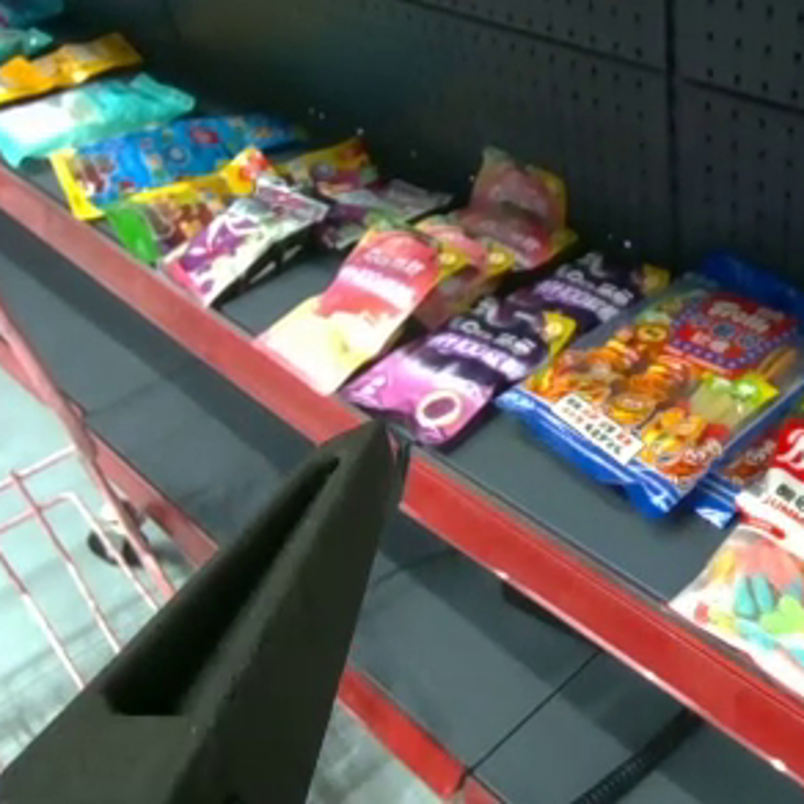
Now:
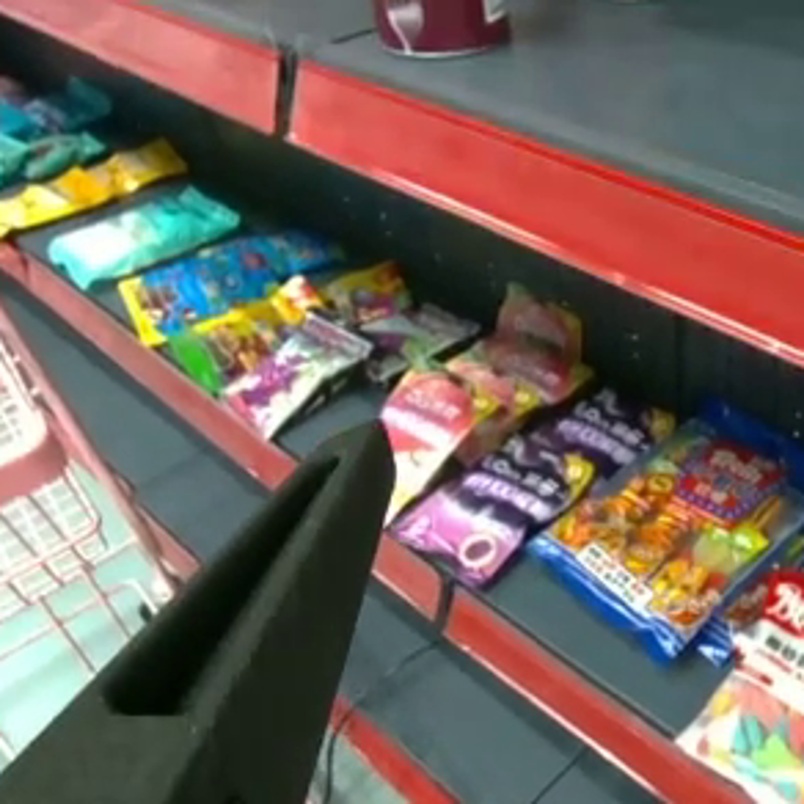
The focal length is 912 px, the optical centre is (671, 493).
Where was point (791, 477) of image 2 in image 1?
[803, 327]
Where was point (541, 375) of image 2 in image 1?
[518, 241]
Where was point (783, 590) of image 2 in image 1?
[796, 437]
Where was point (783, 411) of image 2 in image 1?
[794, 260]
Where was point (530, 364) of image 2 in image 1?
[506, 230]
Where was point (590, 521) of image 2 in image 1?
[570, 372]
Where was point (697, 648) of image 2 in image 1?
[695, 508]
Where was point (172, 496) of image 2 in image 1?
[127, 422]
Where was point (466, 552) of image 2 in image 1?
[425, 410]
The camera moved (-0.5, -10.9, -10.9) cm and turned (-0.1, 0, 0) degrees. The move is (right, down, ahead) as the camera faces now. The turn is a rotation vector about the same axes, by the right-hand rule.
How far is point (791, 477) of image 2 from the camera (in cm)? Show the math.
Same point in image 1: (803, 327)
Lens distortion: small
Without the rotation = (803, 327) rotated by (0.1, 0, 0) degrees = (803, 325)
Shift in y = 325 - 477 = -152 px
Pixels from centre = 325 - 493 = -168 px
Depth = (focal length * move down - pixels from centre * move ahead) / shift = (912 * (-10.9) - (-168) * (-10.9)) / (-152) = (-9940.8 - 1831.2) / (-152) = -11772 / (-152) = 77.4 cm
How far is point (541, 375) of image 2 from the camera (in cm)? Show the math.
Same point in image 1: (518, 241)
Lens distortion: small
Without the rotation = (518, 241) rotated by (0.1, 0, 0) degrees = (518, 239)
Shift in y = 239 - 375 = -136 px
Pixels from centre = 239 - 493 = -254 px
Depth = (focal length * move down - pixels from centre * move ahead) / shift = (912 * (-10.9) - (-254) * (-10.9)) / (-136) = (-9940.8 - 2768.6) / (-136) = -12709.4 / (-136) = 93.5 cm
